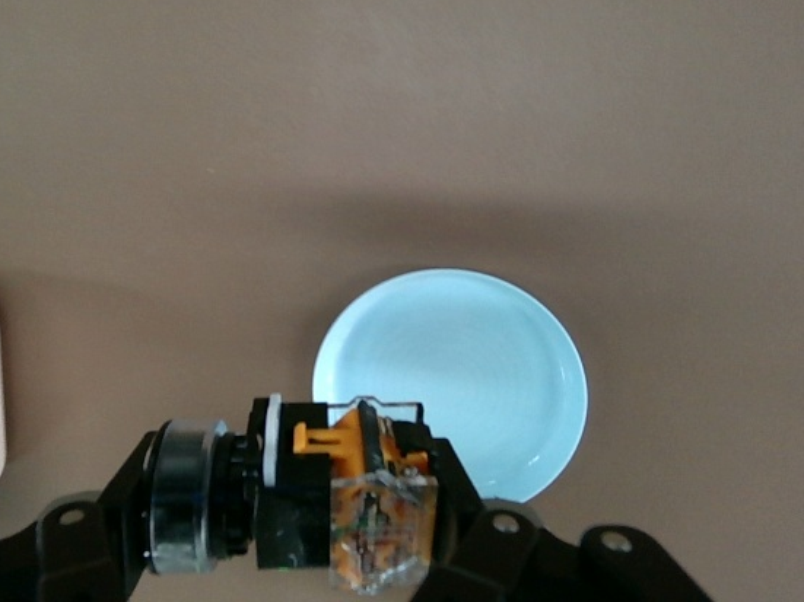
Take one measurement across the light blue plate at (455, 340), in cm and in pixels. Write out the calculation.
Actual span ~ 17.8 cm
Opposite edges: (350, 305), (580, 437)
Span in the image = sqrt((580 - 350)**2 + (437 - 305)**2) = 265 px
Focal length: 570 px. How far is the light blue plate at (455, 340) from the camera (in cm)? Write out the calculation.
Distance from the camera = focal length * actual span / span in the image = 570 * 17.8 / 265 = 38.3 cm
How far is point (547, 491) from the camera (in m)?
0.408
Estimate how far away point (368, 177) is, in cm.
38.3
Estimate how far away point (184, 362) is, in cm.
43.5
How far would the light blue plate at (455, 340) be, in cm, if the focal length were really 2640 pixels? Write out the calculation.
Distance from the camera = focal length * actual span / span in the image = 2640 * 17.8 / 265 = 177.3 cm
